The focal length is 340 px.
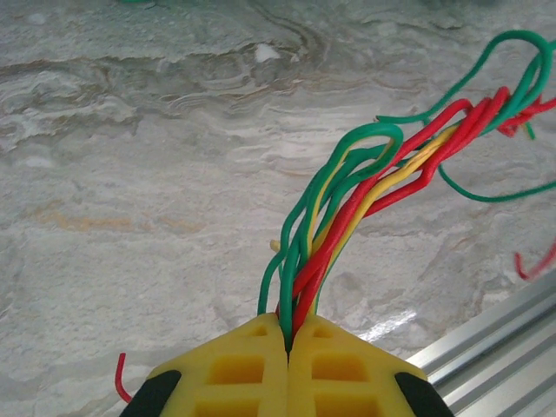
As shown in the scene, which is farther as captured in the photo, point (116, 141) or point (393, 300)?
point (393, 300)

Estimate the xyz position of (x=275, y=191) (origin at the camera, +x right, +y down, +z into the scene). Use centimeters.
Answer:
(-0.5, -1.4, 28.1)

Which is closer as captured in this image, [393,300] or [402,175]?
[402,175]

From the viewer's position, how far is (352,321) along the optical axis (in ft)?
0.908

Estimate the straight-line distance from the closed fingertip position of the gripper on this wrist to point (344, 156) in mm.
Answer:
52

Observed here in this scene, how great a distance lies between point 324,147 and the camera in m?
0.299

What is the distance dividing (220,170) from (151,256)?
3.30 inches

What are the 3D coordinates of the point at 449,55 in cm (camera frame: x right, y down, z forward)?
(17.5, -16.1, 35.3)

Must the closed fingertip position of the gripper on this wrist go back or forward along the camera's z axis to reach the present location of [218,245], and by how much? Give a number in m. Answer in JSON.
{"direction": "forward", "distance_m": 0.170}

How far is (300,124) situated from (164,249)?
0.501ft

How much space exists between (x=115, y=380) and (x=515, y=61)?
0.490 metres

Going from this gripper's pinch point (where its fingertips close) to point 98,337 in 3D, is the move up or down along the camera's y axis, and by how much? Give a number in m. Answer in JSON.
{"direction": "down", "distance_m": 0.053}

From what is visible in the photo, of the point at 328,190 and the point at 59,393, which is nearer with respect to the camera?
the point at 328,190

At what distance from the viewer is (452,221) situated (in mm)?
317

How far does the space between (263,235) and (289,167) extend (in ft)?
0.205

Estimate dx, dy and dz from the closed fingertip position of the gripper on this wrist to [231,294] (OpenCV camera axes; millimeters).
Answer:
(-40, 29, 165)

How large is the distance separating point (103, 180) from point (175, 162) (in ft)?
0.174

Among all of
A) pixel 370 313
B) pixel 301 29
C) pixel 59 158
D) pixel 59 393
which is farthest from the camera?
pixel 301 29

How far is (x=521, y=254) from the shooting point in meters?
0.330

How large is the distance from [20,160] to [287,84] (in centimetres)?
21.4

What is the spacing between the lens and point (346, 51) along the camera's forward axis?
0.323m

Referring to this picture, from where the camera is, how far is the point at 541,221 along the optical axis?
34.3 centimetres

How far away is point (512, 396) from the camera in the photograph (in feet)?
0.977

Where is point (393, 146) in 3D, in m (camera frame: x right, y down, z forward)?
(0.030, -0.017, 0.091)

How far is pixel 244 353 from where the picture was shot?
7.1cm

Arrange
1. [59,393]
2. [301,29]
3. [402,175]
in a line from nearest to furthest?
[402,175]
[59,393]
[301,29]

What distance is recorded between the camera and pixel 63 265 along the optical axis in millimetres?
235
